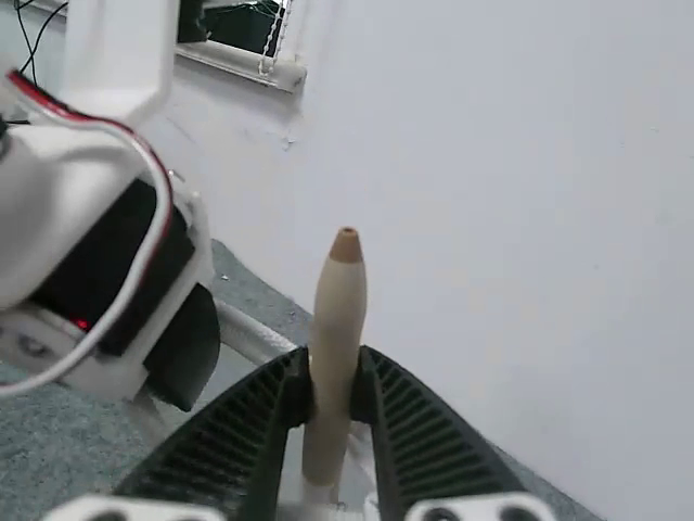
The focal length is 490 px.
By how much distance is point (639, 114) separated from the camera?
1.189 ft

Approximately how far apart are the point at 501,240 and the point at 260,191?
0.310m

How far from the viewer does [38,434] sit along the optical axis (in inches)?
12.54

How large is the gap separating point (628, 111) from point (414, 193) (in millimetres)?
192

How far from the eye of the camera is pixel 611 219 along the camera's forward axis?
1.267ft

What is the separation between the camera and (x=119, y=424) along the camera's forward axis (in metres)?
0.346

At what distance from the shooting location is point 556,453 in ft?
1.474

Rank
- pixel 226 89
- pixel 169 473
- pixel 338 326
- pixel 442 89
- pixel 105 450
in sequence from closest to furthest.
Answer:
pixel 169 473, pixel 338 326, pixel 105 450, pixel 442 89, pixel 226 89

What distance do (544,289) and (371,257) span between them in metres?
0.183

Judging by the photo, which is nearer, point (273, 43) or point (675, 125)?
point (675, 125)

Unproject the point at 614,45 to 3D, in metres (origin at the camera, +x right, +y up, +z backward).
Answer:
(0.192, 0.161, -0.366)

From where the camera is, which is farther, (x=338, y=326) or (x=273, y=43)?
(x=273, y=43)

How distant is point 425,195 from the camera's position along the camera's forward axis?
476 mm

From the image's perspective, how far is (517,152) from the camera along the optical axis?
41.8cm

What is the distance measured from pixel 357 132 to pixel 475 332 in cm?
23.6

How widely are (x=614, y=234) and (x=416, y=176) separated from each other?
0.595ft

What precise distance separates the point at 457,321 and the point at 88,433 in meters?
0.325

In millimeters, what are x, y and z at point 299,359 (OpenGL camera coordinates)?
(-14, -24, -119)

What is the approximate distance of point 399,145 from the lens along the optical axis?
1.589ft

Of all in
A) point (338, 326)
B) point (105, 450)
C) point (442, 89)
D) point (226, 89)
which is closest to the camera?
point (338, 326)

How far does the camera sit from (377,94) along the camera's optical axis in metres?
0.490

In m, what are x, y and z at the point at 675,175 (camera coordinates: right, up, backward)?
(0.232, 0.062, -0.357)

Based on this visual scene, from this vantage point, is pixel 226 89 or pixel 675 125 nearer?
pixel 675 125
